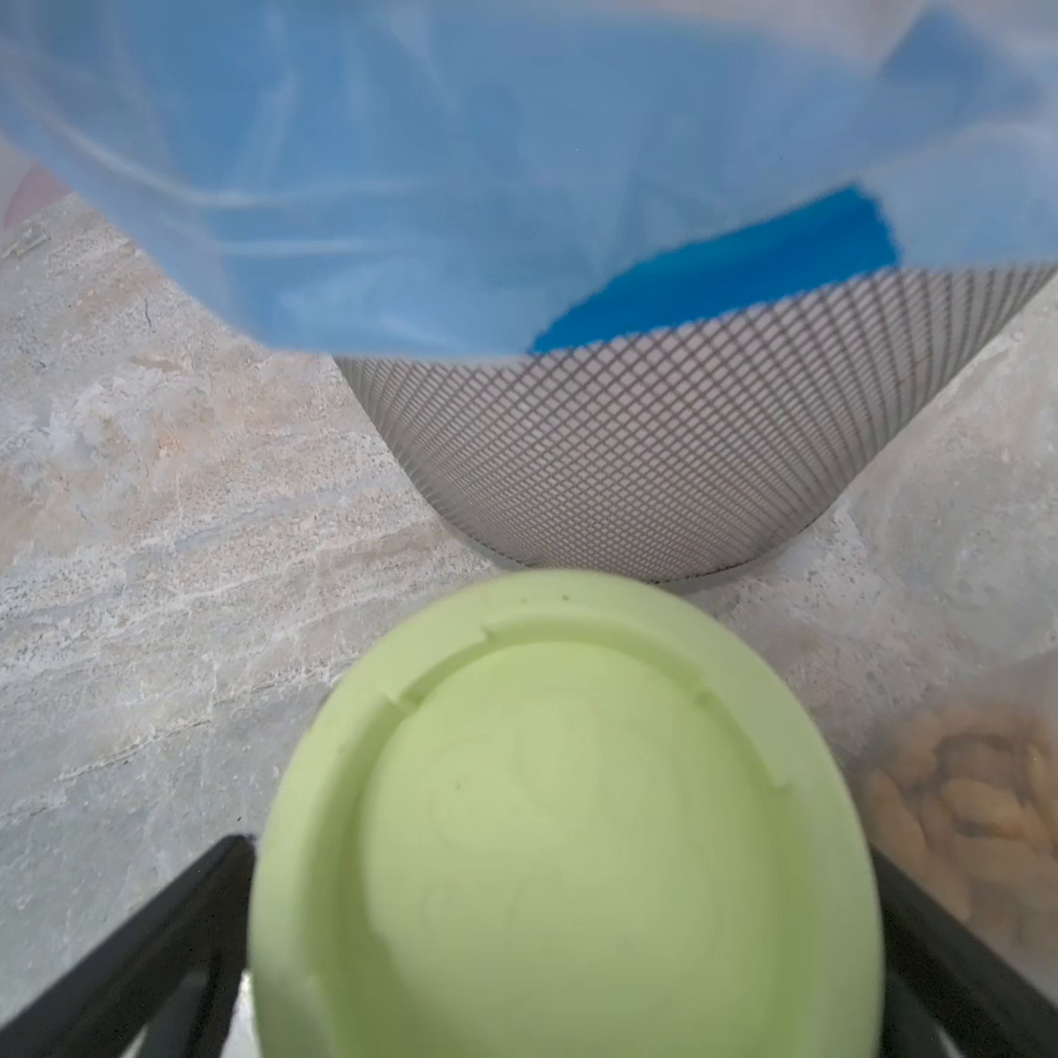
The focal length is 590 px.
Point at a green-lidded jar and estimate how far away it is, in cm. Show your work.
Pixel: (557, 732)
Edge pixels: (270, 814), (856, 814)
Size in pixels = 856 - 270 = 586 px
Physical size ≈ 7.6 cm
Distance from the camera = focal length * physical size / size in pixels = 590 * 7.6 / 586 = 7.7 cm
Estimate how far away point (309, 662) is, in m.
0.228
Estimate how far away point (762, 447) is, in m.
0.134
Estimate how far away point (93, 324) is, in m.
0.302
